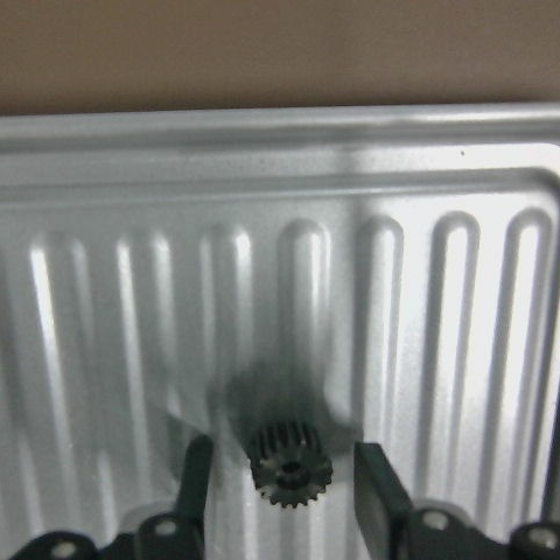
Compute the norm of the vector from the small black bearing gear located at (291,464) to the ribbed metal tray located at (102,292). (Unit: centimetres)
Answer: 6.8 centimetres.
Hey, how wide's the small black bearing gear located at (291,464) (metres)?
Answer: 0.021 metres.
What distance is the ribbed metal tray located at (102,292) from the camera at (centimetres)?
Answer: 13.8 centimetres.
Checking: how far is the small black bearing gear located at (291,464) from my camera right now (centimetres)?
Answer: 14.6 centimetres.
